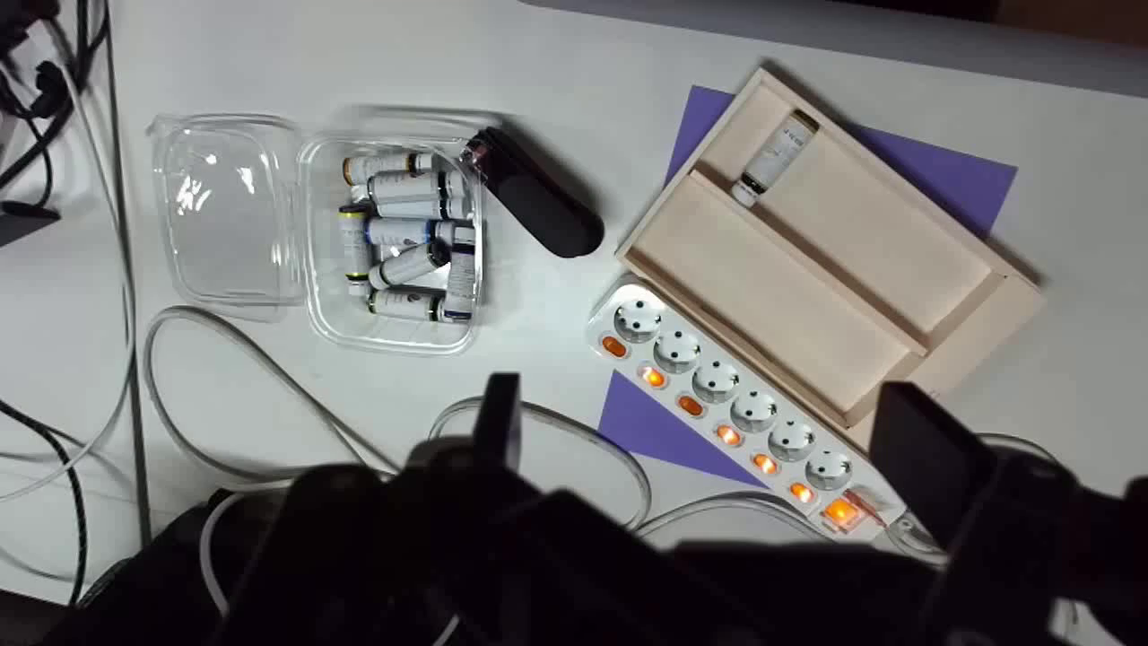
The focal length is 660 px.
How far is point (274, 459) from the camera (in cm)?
68.4
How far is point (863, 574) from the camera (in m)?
0.09
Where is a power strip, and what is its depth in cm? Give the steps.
Pixel: (727, 402)
Edges: (601, 303), (885, 527)
Apparent size = sqrt((885 - 601)^2 + (527 - 303)^2) = 362 px
True size ≈ 31.0 cm
Depth = focal length * true size / apparent size = 660 * 31.0 / 362 = 56.5 cm
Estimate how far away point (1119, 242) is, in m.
0.51
